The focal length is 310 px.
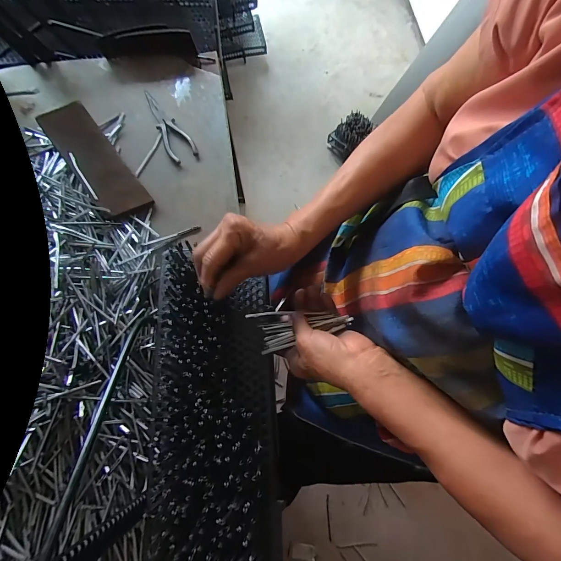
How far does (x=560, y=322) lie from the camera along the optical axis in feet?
0.477

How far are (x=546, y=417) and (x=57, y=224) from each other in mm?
628

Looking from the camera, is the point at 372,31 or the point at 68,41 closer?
the point at 68,41

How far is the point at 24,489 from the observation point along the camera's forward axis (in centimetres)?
38.1

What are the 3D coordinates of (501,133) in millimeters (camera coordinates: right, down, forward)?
(141, -94, 198)

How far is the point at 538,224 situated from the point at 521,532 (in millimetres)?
239

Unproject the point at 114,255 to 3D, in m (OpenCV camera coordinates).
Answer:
(-0.270, -0.041, 0.501)

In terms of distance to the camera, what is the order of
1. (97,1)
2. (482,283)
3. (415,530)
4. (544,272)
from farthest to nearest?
(415,530)
(97,1)
(482,283)
(544,272)

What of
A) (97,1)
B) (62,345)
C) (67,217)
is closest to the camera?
(62,345)

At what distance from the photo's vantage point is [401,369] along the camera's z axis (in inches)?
11.73

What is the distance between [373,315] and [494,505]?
176 mm

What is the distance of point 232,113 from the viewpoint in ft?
3.806

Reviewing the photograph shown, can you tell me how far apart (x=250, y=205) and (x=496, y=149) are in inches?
35.84

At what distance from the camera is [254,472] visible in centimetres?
32.5

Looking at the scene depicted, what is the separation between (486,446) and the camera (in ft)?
0.841

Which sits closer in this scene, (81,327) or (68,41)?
(81,327)

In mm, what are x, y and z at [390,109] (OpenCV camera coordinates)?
(394, -612, 1105)

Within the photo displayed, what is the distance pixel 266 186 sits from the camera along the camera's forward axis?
109.5cm

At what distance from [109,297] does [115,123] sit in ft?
1.159

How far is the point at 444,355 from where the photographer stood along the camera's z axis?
259 mm

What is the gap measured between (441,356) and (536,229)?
14.8 centimetres

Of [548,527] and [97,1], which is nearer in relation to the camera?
[548,527]

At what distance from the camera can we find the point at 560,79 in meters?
0.170
